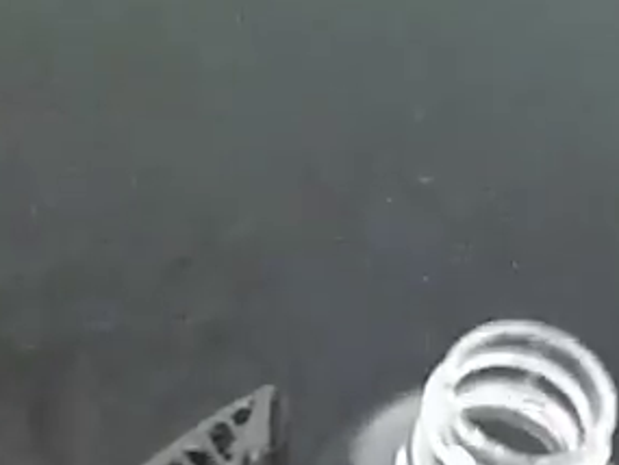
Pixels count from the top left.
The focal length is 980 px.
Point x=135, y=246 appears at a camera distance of 0.30 m.
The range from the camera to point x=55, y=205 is 0.31 m.
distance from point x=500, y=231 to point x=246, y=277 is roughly 0.08 m
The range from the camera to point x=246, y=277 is 0.30 m.
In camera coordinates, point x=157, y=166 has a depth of 0.33 m.
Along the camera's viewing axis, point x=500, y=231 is 0.31 m out.
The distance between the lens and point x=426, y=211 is 0.31 m.
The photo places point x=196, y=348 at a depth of 0.28 m.
